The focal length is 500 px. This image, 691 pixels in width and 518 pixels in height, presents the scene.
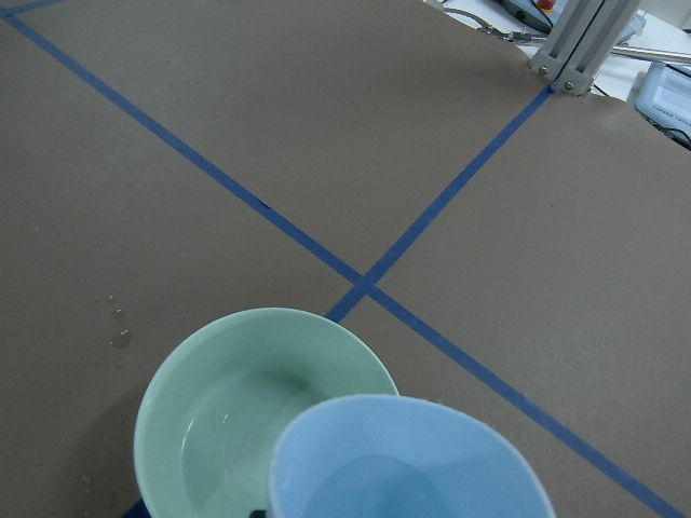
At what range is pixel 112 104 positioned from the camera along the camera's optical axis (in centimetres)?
38.8

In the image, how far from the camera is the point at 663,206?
463 millimetres

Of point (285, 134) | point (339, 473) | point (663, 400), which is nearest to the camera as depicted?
point (339, 473)

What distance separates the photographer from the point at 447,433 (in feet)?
0.55

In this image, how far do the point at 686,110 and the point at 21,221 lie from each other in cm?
87.0

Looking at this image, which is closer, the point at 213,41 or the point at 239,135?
the point at 239,135

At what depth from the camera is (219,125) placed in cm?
39.9

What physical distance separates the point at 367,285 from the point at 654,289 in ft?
0.78

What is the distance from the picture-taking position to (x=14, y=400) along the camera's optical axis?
245 mm

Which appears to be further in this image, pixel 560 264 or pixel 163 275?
pixel 560 264

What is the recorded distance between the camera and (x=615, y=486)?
285 mm

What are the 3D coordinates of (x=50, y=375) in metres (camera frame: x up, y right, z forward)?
(-0.061, -0.152, 0.256)

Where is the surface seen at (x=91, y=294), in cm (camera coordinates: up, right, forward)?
(-2.1, -14.7, 28.8)

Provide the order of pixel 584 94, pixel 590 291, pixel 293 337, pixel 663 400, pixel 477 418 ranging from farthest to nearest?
pixel 584 94
pixel 590 291
pixel 663 400
pixel 477 418
pixel 293 337

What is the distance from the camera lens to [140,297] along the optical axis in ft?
0.96

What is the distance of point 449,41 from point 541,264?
1.023 ft

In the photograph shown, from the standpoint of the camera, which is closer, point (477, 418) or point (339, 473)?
point (339, 473)

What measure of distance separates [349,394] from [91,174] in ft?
0.76

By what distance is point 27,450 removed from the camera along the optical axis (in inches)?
9.18

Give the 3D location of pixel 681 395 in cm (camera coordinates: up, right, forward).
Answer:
(-9.4, 22.7, 33.5)

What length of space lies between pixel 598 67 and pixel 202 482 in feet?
1.76

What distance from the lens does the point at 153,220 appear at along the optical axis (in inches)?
12.93

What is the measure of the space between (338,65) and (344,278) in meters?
0.26
